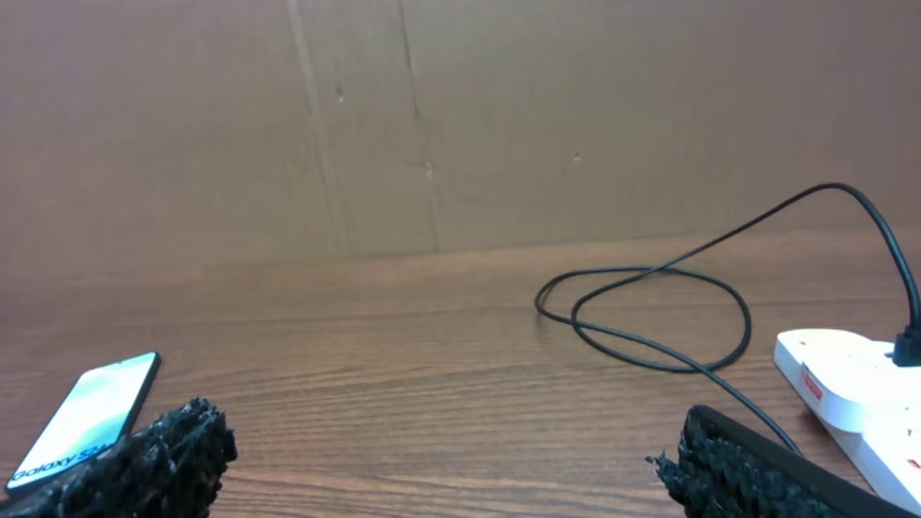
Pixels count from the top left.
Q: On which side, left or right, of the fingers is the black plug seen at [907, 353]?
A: right
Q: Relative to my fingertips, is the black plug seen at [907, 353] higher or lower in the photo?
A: higher
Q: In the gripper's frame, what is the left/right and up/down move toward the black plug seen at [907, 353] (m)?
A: right 0.259 meters, down 0.090 meters
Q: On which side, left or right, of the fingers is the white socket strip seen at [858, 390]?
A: right
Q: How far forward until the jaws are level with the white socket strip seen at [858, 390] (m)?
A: roughly 0.137 meters
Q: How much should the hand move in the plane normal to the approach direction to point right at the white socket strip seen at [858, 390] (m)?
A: right 0.227 meters, down 0.107 meters
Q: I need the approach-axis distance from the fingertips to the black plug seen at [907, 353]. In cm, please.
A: roughly 15.1 centimeters
